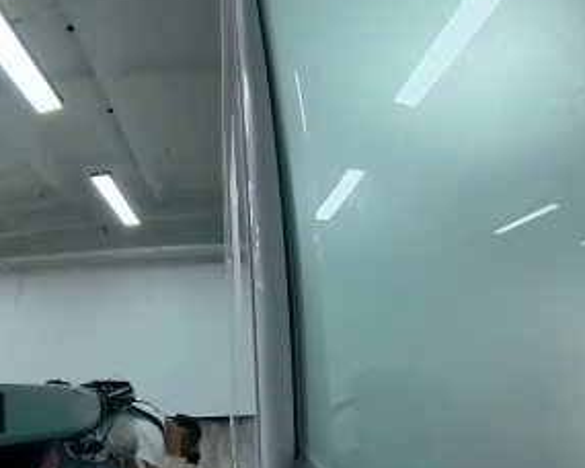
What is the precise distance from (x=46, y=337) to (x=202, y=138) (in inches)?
144.18

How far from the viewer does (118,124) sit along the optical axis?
3.152 meters

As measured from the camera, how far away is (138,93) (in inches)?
113.32

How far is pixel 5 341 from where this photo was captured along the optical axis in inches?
132.94

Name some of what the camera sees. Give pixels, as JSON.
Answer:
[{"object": "glass door", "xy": [557, 175]}]

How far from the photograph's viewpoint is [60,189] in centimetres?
365.5

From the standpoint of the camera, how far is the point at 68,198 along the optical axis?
3806mm

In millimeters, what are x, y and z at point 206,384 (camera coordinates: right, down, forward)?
(-1178, 2086, 3872)

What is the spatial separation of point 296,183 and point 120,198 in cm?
332.2

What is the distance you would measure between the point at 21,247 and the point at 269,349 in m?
5.396

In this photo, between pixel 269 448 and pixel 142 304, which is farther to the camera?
pixel 142 304

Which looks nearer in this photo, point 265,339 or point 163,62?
point 265,339

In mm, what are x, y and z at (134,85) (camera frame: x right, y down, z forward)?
(-1435, -1513, 2780)

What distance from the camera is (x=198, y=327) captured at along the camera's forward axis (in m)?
4.154

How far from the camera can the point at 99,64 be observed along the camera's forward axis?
248.5 centimetres

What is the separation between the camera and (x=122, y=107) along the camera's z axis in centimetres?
295.2

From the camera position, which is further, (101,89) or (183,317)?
(183,317)

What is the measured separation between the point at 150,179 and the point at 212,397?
313.0 centimetres
